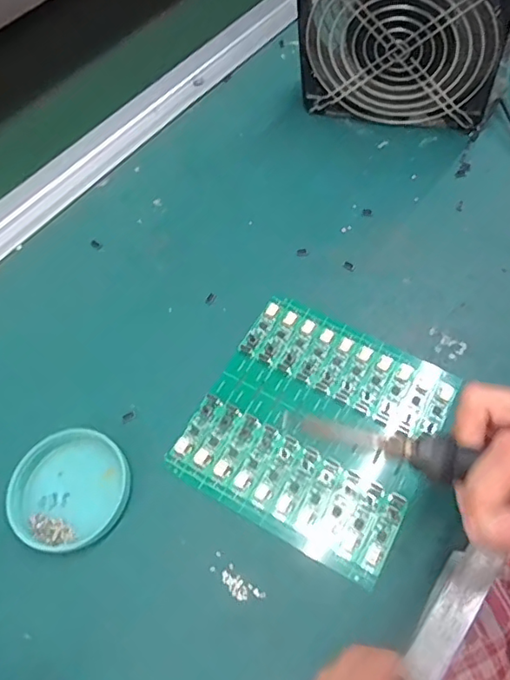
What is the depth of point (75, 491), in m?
0.320
